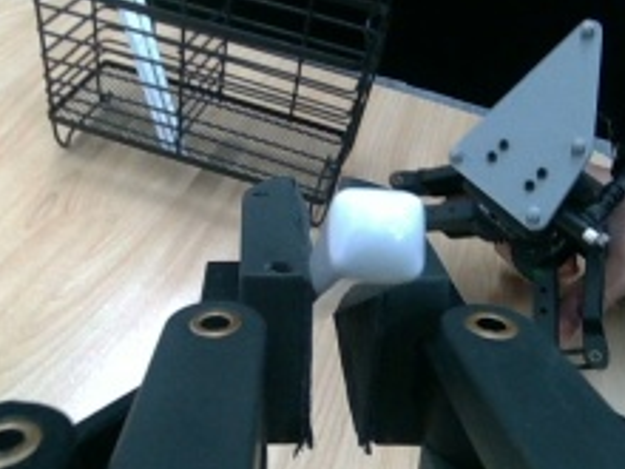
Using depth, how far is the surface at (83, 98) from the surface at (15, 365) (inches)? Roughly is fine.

about 10 in

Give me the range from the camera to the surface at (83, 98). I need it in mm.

about 478 mm

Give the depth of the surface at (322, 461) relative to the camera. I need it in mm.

about 306 mm

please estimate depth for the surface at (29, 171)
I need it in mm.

about 415 mm

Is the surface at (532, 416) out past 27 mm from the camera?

yep

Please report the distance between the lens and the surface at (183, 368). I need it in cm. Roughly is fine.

about 7 cm

